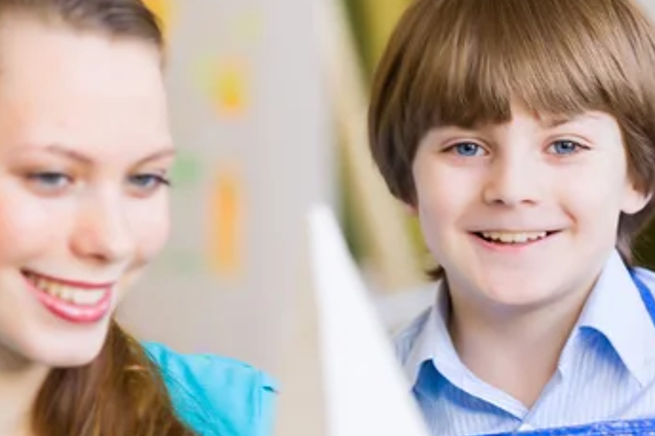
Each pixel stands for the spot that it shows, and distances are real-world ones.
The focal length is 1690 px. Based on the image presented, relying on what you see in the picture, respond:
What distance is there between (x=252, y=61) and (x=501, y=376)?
8.22 ft

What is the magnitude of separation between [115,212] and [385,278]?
8.06ft

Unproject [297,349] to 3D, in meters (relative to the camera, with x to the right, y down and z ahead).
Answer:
(-0.01, 0.06, 0.82)

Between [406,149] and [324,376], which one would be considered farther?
[406,149]

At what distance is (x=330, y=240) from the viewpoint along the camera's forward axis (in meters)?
0.83

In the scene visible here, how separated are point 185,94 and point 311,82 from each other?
0.39m

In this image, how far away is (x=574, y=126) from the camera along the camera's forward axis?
47.8 inches

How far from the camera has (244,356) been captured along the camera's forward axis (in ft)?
12.2

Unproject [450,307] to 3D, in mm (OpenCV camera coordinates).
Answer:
(98, 71, 1338)

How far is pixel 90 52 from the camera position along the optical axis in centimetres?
106

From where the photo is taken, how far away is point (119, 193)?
1043 millimetres

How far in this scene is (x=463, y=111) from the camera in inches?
47.8

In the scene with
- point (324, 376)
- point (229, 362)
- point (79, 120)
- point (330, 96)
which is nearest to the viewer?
point (324, 376)

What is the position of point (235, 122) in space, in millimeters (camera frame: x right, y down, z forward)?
(-205, -211, 3758)

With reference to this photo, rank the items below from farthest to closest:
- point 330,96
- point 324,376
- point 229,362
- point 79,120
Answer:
point 330,96
point 229,362
point 79,120
point 324,376

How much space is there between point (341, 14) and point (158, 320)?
84cm

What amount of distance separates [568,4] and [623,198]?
0.16 m

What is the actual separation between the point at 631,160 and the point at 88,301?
45cm

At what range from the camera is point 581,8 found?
1240mm

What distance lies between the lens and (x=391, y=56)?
1.32 metres

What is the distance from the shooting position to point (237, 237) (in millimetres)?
3728

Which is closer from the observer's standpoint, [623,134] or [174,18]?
[623,134]

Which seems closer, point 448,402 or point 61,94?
point 61,94
